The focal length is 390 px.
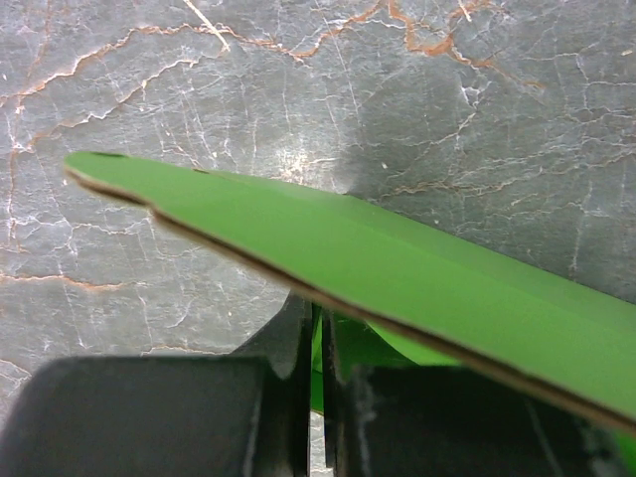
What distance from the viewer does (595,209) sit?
139 millimetres

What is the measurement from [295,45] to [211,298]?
4.34 inches

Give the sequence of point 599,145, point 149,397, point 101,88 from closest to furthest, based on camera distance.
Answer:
point 149,397 → point 599,145 → point 101,88

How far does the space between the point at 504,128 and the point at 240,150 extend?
0.100 metres

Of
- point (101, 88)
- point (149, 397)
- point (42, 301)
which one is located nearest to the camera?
point (149, 397)

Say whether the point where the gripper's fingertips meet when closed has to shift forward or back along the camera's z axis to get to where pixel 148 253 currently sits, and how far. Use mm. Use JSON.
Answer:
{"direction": "forward", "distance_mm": 25}

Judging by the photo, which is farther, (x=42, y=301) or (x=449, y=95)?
(x=42, y=301)

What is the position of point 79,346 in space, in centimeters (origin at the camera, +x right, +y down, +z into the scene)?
(-12.1, 5.3, 19.2)

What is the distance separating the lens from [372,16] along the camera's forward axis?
139mm

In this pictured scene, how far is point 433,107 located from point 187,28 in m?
0.100

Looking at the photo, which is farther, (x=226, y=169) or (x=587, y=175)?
(x=226, y=169)

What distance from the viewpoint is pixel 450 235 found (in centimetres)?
14.8

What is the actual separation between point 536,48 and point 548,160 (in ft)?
0.126

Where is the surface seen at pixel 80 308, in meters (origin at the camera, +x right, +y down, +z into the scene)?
(-0.118, 0.034, 0.187)

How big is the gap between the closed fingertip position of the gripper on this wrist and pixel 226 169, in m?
0.063

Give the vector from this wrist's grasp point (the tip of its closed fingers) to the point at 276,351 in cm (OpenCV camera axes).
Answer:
(-0.8, 0.4, -6.7)

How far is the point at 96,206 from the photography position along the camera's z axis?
174mm

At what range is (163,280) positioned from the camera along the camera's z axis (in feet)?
0.576

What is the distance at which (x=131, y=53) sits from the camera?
15.7 cm

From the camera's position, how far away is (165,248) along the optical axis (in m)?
0.172

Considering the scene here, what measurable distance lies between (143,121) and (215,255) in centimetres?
6.4

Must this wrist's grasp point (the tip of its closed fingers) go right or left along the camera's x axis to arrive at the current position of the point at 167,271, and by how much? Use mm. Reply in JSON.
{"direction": "left", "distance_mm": 68}

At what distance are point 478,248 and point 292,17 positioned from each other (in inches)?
4.30

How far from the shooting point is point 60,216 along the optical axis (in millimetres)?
179

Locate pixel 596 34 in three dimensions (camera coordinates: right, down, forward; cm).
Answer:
(9.0, -6.8, 12.8)

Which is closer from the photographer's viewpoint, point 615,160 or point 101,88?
point 615,160

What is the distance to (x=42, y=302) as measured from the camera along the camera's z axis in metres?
0.190
